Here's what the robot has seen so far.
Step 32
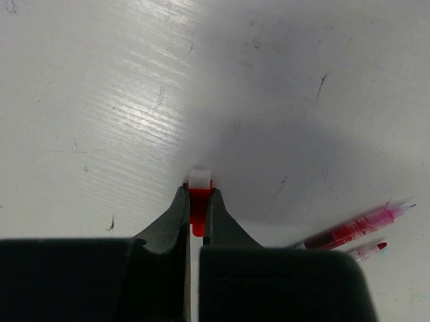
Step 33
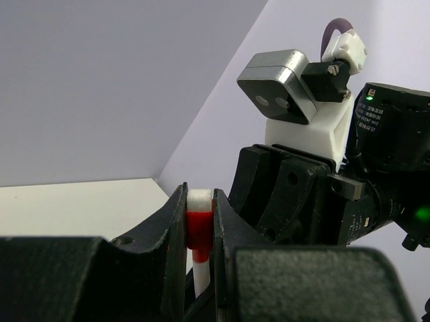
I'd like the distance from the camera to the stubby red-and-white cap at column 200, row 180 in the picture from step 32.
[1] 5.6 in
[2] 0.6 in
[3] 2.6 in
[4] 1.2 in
1
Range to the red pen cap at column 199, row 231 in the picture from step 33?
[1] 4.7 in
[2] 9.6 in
1
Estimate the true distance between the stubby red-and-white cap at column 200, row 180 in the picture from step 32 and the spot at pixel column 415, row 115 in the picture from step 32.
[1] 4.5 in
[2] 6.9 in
1
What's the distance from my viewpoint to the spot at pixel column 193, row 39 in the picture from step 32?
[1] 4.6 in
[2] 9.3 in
1
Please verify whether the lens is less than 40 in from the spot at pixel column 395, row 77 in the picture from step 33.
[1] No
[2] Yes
2
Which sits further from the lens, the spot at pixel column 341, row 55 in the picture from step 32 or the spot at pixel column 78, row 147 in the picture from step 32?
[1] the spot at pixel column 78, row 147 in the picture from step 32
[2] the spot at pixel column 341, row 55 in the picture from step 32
1
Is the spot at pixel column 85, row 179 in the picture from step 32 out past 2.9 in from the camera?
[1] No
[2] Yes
2
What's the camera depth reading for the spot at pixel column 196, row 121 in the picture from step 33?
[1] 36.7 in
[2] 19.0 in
1
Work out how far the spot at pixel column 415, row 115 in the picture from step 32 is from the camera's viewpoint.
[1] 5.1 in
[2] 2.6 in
1
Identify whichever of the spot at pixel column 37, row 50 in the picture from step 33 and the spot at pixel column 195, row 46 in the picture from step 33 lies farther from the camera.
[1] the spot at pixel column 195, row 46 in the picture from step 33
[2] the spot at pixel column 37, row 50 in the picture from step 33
1
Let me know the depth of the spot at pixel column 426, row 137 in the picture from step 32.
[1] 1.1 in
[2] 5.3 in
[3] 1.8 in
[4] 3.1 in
2
